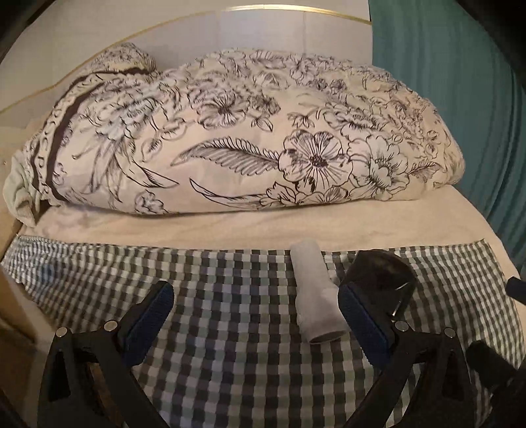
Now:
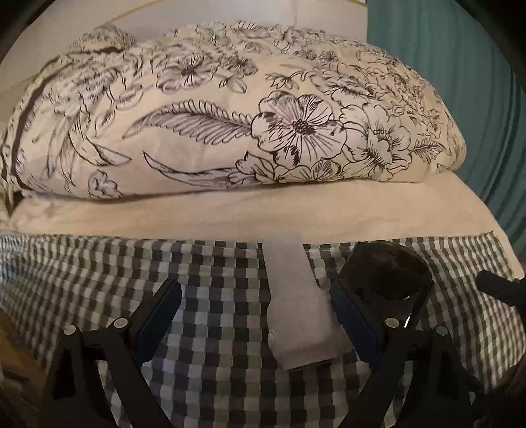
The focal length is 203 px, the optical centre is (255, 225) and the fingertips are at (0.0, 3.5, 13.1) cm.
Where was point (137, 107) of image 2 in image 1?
[182, 139]
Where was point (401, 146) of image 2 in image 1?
[399, 170]
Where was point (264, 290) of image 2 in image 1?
[291, 286]
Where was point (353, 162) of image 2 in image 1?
[358, 187]
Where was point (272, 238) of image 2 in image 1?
[297, 246]
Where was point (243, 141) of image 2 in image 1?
[272, 173]
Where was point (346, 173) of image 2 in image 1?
[353, 196]
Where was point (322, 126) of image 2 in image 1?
[333, 160]
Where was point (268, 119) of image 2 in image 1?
[291, 155]
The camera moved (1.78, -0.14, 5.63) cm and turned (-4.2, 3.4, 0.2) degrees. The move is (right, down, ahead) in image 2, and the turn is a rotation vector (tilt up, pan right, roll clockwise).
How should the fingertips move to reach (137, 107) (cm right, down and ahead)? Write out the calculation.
Match in image 1: (182, 139)
Lens distortion: too large to triangulate
Estimated depth ≈ 16.1 cm
Right of the camera ≈ -12.5 cm
Down from the camera ≈ -12.5 cm
Offset = (right, down, depth) - fingertips = (-12.5, -12.5, 16.1) - (0.0, 3.5, 13.1) = (-12.5, -16.0, 3.0) cm
Between the fingers? no
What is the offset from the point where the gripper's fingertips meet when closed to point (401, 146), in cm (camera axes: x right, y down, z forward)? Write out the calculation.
Match in image 1: (399, 170)
Lens distortion: large, but it mostly cancels out here
With the camera's turn undone = (399, 170) rotated by (4.2, -3.4, -0.2) degrees = (384, 156)
Shift in x = 384 - 401 = -17 px
Pixels from centre = 384 - 255 = 129 px
Depth = (focal length * move right - pixels from centre * move ahead) / shift = (203 * 1.78 - 129 * 5.63) / (-17) = (361.34 - 726.27) / (-17) = -364.93 / (-17) = 21.5 cm
Right of the camera ≈ 20.6 cm
Down from the camera ≈ -11.2 cm
Offset = (right, down, depth) - fingertips = (20.6, -11.2, 21.5) - (0.0, 3.5, 13.1) = (20.6, -14.7, 8.4) cm
Between the fingers? no
